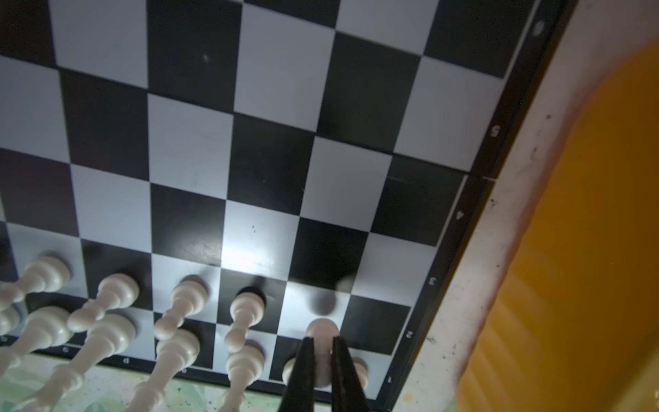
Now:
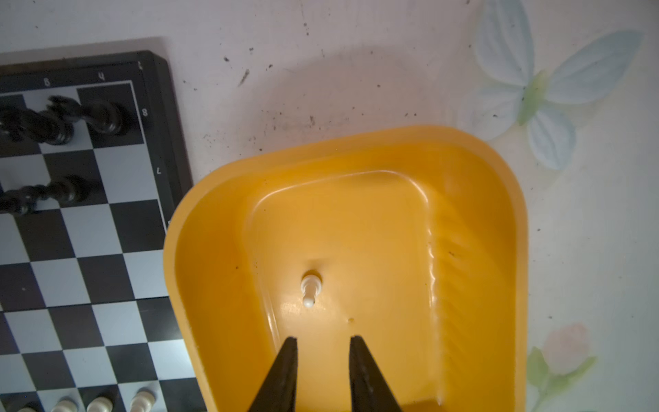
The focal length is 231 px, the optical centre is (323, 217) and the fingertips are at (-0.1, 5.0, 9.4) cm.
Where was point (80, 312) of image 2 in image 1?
[288, 145]
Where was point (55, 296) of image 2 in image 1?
[257, 97]
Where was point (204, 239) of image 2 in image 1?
out of view
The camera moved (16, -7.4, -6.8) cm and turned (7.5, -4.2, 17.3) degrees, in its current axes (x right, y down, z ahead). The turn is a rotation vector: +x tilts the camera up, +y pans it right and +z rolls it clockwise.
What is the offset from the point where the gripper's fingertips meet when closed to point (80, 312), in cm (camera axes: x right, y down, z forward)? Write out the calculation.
Same point in image 1: (288, 145)
Lens distortion: small
With the camera's turn undone = (288, 145) rotated by (-7.5, 4.2, -17.3) degrees = (291, 188)
Parallax in x = 291 - 80 = 211 px
Pixels from centre = 291 - 323 = -32 px
Depth = (focal length × move right - pixels from centre × move ahead) / parallax = (231 × 16 - (-32) × (-6.8)) / 211 = (3696 - 217.6) / 211 = 3478.4 / 211 = 16.5 cm
Right of the camera ≈ -17.3 cm
Down from the camera ≈ 6.3 cm
From the fingertips = (right, down, depth) - fingertips = (-17.3, 6.3, 16.5) - (-0.1, 5.0, 9.4) = (-17.2, 1.3, 7.1) cm
Between the fingers? no
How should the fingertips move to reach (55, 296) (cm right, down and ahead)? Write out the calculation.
Same point in image 1: (257, 97)
Lens distortion: small
With the camera's turn undone = (257, 97) rotated by (-7.5, 4.2, -17.3) degrees = (252, 155)
Parallax in x = 252 - 55 = 197 px
Pixels from centre = 252 - 323 = -71 px
Depth = (focal length × move right - pixels from centre × move ahead) / parallax = (231 × 16 - (-71) × (-6.8)) / 197 = (3696 - 482.8) / 197 = 3213.2 / 197 = 16.3 cm
Right of the camera ≈ -18.9 cm
Down from the camera ≈ 5.1 cm
From the fingertips = (right, down, depth) - fingertips = (-18.9, 5.1, 16.3) - (-0.1, 5.0, 9.4) = (-18.8, 0.1, 6.9) cm
Between the fingers? no
